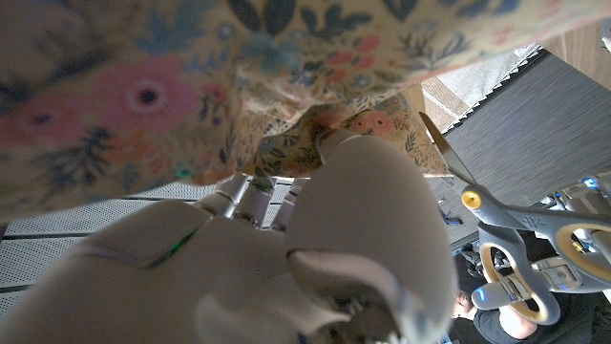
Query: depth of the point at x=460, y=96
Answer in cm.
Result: 83.9 cm
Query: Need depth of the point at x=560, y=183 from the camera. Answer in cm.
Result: 136.8 cm
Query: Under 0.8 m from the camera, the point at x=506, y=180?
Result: no
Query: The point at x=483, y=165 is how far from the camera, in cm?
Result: 166.3 cm
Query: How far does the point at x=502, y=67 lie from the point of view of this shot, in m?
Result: 0.789 m
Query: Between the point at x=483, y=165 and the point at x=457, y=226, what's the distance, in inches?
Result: 19.2 in
